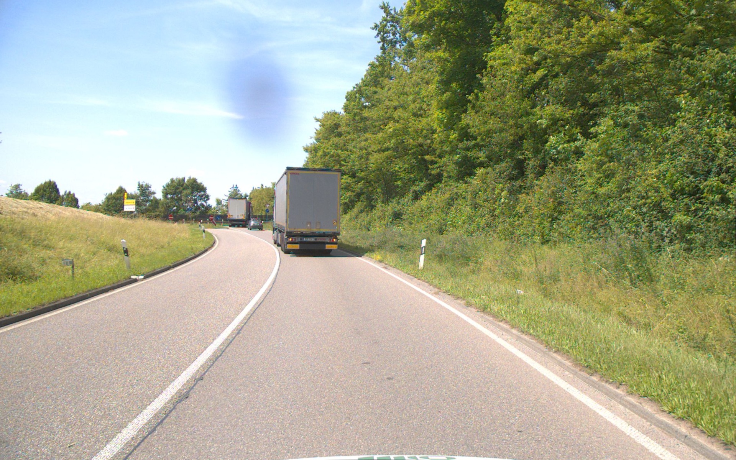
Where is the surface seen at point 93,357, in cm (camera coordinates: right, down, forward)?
(-326, 145, 718)

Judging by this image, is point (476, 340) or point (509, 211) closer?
point (476, 340)

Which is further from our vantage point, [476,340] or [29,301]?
[29,301]

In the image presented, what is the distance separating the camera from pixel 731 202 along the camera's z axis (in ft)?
33.2

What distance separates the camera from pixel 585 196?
15098 millimetres

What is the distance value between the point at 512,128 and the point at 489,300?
1119 cm

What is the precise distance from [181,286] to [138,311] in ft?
14.7

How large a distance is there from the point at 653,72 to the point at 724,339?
10108 millimetres

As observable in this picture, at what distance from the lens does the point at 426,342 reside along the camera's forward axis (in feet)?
26.8

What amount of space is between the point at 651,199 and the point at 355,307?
5.85m

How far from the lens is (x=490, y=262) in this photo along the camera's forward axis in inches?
771

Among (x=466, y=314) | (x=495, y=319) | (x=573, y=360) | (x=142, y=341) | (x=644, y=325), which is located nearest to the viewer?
(x=573, y=360)

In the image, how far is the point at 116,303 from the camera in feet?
40.4

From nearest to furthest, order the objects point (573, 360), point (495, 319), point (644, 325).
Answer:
1. point (573, 360)
2. point (644, 325)
3. point (495, 319)

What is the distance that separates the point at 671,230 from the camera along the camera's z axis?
11.4 m

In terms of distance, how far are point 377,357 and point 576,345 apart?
7.60 ft

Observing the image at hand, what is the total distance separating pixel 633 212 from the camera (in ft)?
40.6

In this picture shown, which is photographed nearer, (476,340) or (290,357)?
(290,357)

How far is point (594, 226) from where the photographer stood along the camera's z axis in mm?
15155

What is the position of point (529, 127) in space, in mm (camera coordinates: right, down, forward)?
(5252, -3154, 20823)

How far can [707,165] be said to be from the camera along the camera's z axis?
10.6 m

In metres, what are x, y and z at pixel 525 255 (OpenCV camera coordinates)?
(4.26, 0.79, 17.37)

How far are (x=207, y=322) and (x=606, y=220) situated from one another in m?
9.31
